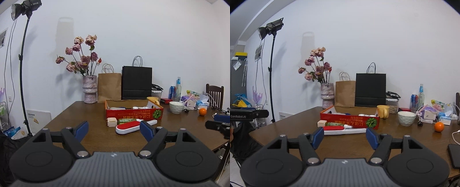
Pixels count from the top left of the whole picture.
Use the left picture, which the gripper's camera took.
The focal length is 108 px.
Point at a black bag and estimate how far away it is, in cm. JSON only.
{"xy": [136, 82], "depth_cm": 88.7}
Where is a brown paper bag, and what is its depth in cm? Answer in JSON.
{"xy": [109, 87], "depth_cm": 93.8}
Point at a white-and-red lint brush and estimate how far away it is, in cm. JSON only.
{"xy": [127, 127], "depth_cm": 44.3}
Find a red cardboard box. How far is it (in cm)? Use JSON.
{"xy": [134, 113], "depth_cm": 55.7}
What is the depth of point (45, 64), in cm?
94.9
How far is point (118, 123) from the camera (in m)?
0.53
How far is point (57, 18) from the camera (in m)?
0.84
